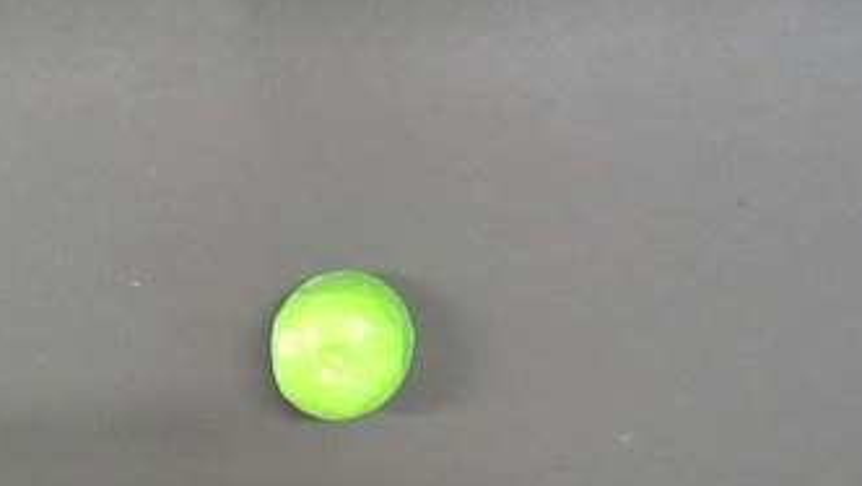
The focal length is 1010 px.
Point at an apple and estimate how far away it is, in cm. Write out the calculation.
Position in the image: (344, 349)
Opposite edges: (341, 271), (341, 419)
Apparent size = 419 - 271 = 148 px
True size ~ 7.5 cm
Depth = focal length * true size / apparent size = 1010 * 7.5 / 148 = 51.2 cm
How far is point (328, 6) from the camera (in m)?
0.55
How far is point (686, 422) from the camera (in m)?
0.58
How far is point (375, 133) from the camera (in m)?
0.56
